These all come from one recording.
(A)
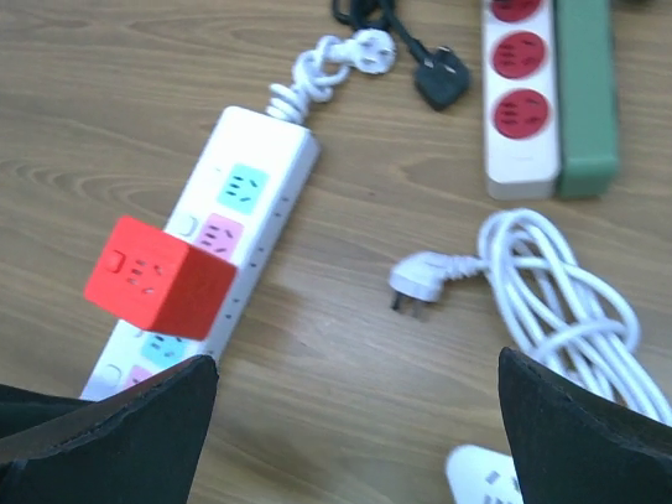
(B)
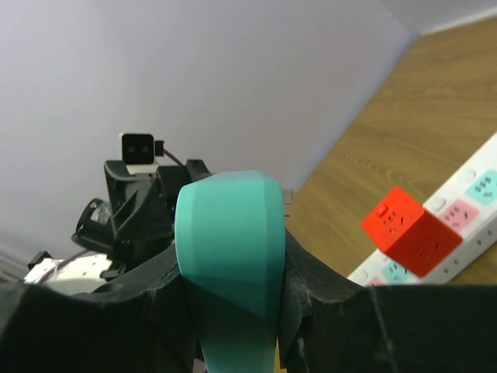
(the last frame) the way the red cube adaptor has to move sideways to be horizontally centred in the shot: left.
